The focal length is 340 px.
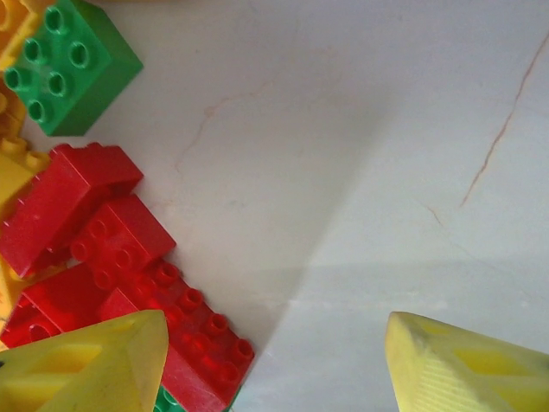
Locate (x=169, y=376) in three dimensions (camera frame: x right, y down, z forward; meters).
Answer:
(-0.041, 0.067, 0.133)

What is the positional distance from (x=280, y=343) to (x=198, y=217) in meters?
0.067

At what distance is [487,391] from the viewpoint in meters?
0.057

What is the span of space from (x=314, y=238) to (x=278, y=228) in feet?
0.050

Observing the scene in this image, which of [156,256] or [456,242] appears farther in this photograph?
[156,256]

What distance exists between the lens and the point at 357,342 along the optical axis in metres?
0.142

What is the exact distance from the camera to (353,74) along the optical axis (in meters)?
0.121

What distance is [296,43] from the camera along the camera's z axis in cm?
12.4

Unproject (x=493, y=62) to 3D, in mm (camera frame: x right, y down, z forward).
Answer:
(70, -46, 108)

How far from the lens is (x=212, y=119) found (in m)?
0.140

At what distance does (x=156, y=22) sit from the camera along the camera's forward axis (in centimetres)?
13.8

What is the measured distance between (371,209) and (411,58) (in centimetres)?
5.4

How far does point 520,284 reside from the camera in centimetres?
11.9

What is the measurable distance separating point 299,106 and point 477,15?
0.207ft

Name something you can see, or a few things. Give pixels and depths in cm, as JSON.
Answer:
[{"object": "long red brick", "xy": [192, 331], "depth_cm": 14.1}, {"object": "green square brick", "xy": [71, 63], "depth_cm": 13.0}]

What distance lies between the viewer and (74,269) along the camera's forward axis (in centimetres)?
14.9

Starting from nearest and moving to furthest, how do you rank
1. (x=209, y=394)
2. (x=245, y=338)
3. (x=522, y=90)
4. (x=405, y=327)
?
(x=405, y=327), (x=522, y=90), (x=209, y=394), (x=245, y=338)

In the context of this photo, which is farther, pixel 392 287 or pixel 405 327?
pixel 392 287
